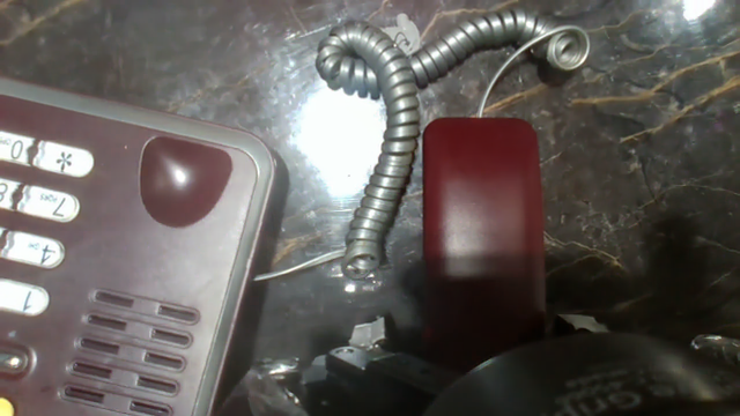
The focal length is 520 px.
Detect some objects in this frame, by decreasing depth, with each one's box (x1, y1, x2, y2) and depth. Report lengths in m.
- gray coiled telephone cord: [257, 8, 590, 280]; 0.231 m
- maroon telephone base: [423, 118, 545, 371]; 0.209 m
- maroon telephone base: [0, 79, 275, 416]; 0.204 m

